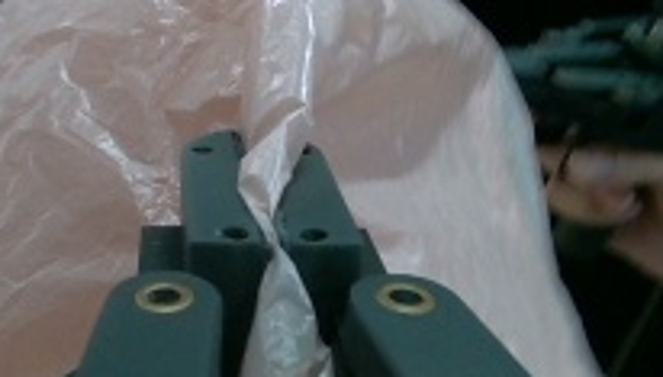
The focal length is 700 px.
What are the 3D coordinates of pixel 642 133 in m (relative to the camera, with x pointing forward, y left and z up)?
(0.301, -0.119, 0.021)

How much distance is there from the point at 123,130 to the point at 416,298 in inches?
3.74

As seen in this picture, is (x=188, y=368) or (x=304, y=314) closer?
(x=188, y=368)

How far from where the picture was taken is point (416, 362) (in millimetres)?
68

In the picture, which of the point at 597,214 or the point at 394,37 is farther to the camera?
the point at 597,214

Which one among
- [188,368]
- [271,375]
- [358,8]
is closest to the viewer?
[188,368]

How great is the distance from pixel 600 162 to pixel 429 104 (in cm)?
18.0

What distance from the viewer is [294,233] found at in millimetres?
92

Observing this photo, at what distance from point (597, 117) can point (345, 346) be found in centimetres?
24.8

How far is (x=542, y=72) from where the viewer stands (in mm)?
317

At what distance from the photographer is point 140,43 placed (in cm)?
16.0

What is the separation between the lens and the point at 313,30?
0.14 m

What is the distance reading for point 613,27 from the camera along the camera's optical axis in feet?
1.10

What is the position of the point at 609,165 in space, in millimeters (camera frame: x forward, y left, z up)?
(316, -113, 9)

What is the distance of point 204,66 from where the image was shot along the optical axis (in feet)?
0.51

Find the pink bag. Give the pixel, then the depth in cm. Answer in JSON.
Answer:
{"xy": [162, 107], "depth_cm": 15.3}

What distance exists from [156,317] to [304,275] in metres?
0.03

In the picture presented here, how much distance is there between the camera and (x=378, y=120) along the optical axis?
15.3 centimetres
